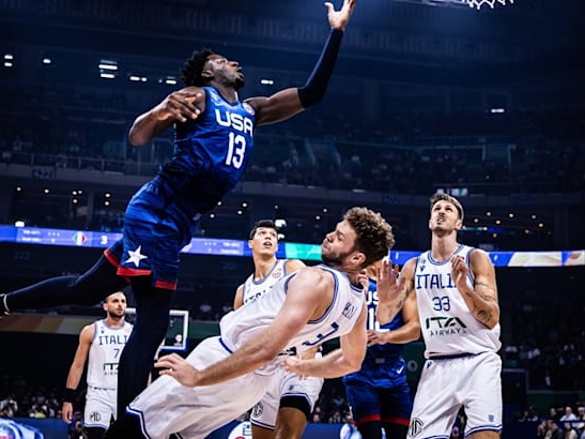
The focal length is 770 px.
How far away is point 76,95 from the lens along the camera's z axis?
3512cm

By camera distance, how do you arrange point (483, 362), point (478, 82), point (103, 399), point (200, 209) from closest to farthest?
point (200, 209) → point (483, 362) → point (103, 399) → point (478, 82)

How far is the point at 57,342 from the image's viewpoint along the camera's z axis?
100 feet

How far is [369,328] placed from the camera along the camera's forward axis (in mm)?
8186

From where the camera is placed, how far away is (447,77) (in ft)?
126

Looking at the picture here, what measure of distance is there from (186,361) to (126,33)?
31.8 meters

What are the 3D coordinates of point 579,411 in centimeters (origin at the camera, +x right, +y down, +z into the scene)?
(773, 518, 2079)

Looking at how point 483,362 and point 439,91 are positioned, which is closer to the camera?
point 483,362

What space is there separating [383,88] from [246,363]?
37290 millimetres

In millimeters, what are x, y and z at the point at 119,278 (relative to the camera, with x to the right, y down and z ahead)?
(-1117, 383, 5006)

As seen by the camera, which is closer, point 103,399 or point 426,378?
point 426,378

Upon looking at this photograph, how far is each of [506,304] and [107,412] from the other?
28154 mm

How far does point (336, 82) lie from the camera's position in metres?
39.4

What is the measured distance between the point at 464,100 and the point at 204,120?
36.6 meters

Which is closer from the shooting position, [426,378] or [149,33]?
[426,378]

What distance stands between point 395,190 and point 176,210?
2934cm

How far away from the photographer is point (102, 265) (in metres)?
5.07

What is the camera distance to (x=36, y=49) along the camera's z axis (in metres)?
36.2

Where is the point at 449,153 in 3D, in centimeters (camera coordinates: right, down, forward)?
(752, -315, 3695)

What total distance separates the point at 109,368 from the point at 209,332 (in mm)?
17769

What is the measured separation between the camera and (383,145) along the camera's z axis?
37.0m

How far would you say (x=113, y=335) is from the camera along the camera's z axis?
10.2m

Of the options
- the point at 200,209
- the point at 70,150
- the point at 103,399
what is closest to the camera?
the point at 200,209
